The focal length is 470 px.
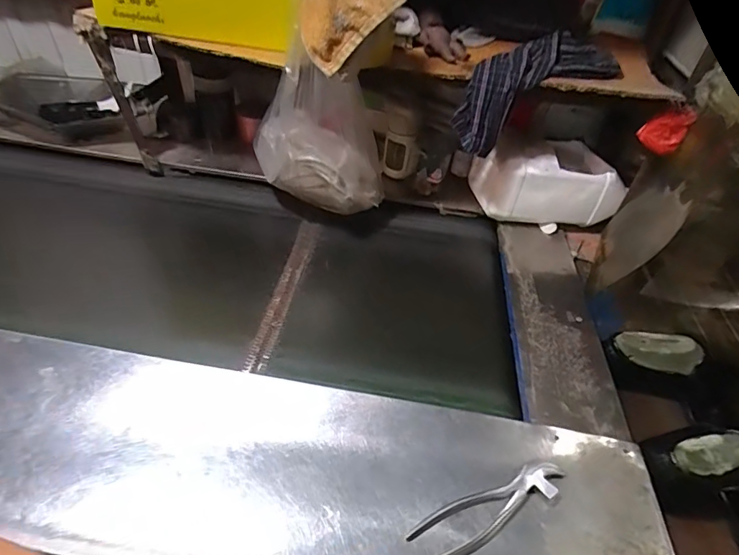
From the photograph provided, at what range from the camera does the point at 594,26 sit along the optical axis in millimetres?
915

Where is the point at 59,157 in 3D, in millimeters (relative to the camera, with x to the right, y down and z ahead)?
(-639, -248, 969)

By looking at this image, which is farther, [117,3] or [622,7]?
[622,7]

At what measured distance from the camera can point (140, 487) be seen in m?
0.483

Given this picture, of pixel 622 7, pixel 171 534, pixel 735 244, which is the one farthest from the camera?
pixel 622 7

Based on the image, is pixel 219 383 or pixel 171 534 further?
pixel 219 383

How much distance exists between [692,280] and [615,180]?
295 millimetres

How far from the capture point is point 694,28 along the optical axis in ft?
2.674

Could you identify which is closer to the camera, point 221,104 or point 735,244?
point 735,244

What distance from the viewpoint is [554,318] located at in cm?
74.4

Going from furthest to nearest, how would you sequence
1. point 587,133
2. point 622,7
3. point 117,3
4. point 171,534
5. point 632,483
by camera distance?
1. point 587,133
2. point 622,7
3. point 117,3
4. point 632,483
5. point 171,534

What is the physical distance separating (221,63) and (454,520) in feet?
2.598

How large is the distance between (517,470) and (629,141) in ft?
2.663

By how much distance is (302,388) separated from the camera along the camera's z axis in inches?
22.61

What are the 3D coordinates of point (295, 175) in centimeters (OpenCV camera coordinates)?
(-12.7, -17.5, 80.7)

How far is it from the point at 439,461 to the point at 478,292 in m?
0.345

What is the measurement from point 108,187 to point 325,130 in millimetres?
456

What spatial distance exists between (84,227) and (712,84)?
43.58 inches

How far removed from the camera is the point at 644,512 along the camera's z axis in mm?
514

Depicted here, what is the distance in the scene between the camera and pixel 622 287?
0.809 m

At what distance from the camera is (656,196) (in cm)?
82.6

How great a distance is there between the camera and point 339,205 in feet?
2.773

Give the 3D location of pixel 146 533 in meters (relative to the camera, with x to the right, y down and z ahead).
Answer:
(-0.214, 0.245, 0.452)
